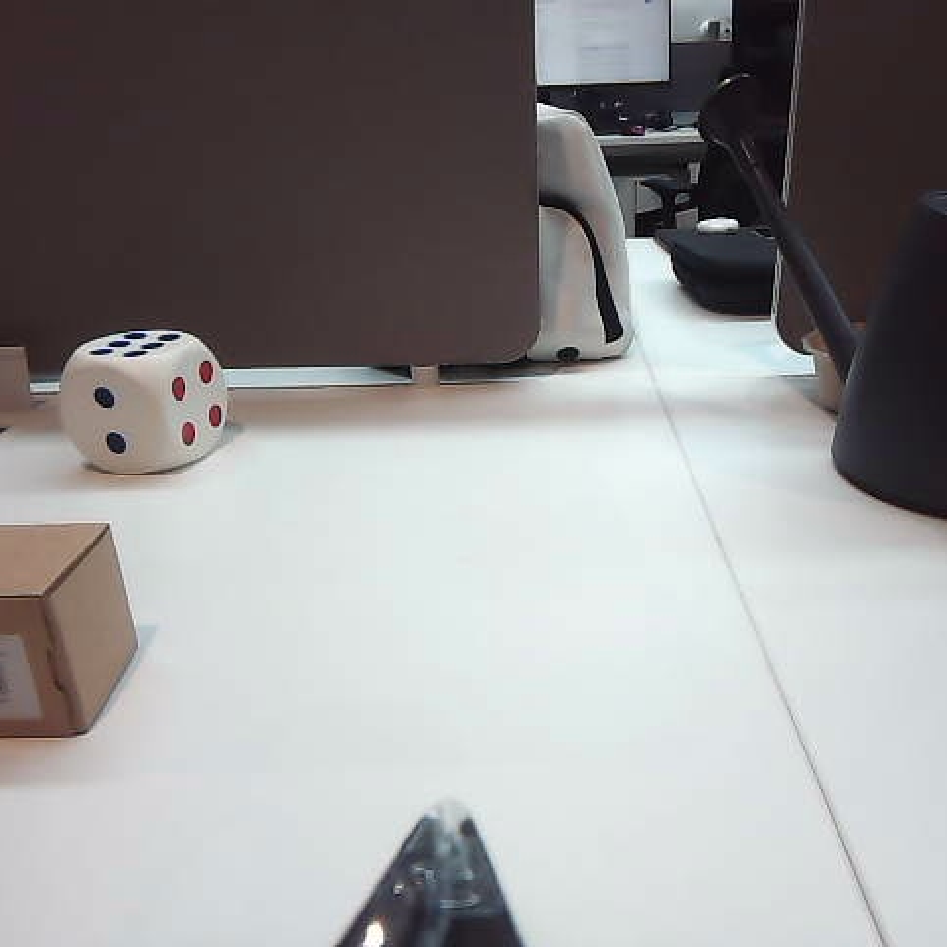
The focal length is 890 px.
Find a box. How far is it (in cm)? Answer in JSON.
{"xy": [12, 642], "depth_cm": 35.2}
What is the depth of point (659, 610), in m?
0.45
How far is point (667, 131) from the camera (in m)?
3.62
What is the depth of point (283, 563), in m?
0.50
